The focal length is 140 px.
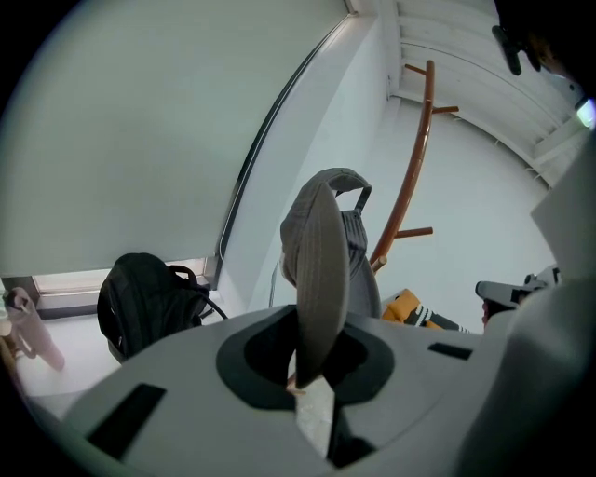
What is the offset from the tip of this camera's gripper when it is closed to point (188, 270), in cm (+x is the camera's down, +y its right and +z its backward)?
(4.7, -35.9, -26.8)

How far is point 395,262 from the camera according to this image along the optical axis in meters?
1.046

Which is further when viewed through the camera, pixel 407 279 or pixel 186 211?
pixel 407 279

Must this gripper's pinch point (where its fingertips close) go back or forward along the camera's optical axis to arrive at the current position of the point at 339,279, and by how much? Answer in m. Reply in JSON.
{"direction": "back", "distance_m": 0.032}

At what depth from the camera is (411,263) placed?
98.6 cm

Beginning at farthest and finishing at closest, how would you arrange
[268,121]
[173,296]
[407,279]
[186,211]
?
1. [407,279]
2. [268,121]
3. [186,211]
4. [173,296]

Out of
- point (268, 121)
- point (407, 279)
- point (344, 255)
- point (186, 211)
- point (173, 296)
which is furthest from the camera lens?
point (407, 279)

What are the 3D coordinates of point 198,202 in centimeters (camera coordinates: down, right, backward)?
(-13.0, -35.1, -42.7)

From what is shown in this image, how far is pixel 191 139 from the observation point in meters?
0.302

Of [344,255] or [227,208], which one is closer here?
[344,255]

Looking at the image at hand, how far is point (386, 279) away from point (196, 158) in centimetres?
143.7

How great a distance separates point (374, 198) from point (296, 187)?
973 mm

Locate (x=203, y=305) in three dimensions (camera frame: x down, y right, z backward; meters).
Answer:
(0.305, -0.440, -0.545)

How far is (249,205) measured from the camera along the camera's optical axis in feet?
1.715

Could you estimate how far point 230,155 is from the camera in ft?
1.415

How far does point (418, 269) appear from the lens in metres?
0.956

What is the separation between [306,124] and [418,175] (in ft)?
1.262

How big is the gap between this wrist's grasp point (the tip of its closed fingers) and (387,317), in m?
1.226

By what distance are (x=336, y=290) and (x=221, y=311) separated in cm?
51.7

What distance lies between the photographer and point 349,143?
0.642 meters

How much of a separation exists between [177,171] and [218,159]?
143mm

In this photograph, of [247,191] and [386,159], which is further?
[386,159]

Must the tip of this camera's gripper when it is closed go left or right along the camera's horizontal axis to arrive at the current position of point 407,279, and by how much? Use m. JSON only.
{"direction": "right", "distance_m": 0.921}

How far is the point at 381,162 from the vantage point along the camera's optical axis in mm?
1071

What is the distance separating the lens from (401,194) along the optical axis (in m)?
0.274

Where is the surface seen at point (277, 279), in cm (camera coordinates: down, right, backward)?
(19.2, -9.7, -64.7)

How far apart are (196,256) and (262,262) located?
299 millimetres
